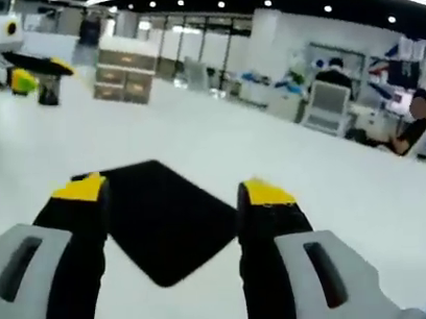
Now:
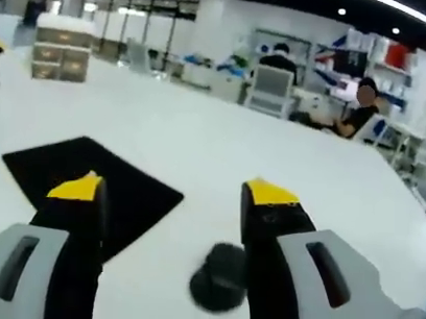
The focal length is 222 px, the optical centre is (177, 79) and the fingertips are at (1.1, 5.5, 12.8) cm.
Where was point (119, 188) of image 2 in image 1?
[190, 211]
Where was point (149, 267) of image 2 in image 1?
[215, 288]
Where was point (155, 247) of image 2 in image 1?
[221, 269]
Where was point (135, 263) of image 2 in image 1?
[202, 284]
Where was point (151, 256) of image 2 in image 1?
[218, 278]
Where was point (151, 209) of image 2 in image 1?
[220, 232]
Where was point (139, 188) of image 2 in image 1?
[210, 212]
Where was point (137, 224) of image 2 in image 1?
[206, 248]
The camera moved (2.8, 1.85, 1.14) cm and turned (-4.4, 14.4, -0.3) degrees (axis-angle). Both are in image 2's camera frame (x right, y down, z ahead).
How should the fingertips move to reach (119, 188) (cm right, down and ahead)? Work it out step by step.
Same point in image 1: (190, 211)
Lens distortion: too large to triangulate
Depth by eye ≈ 30.8 cm
Right of the camera ≈ -9.0 cm
Down from the camera ≈ 16.9 cm
Offset = (right, down, depth) − fingertips = (-9.0, 16.9, 30.8) − (1.1, 5.5, 12.8) = (-10.1, 11.4, 18.0) cm
If I closed now, would that point be between the fingertips? no
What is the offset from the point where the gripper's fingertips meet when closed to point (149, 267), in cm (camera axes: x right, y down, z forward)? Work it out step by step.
Same point in image 1: (215, 288)
Lens distortion: too large to triangulate
Depth by eye ≈ 17.6 cm
Right of the camera ≈ -3.0 cm
Down from the camera ≈ 20.6 cm
Offset = (right, down, depth) − fingertips = (-3.0, 20.6, 17.6) − (1.1, 5.5, 12.8) = (-4.1, 15.1, 4.8) cm
If I closed now, would that point be between the fingertips? no
